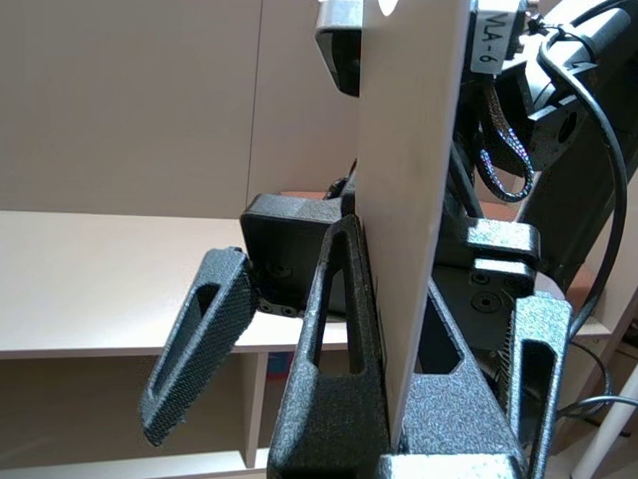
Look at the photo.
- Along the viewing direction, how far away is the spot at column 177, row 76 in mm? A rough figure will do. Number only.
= 1030
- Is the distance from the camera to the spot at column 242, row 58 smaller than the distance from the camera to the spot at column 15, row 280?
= no
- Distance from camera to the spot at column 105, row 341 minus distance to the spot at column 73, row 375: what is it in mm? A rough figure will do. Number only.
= -350
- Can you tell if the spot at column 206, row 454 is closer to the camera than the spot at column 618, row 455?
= yes
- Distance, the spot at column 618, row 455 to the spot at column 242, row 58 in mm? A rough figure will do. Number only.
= 1433
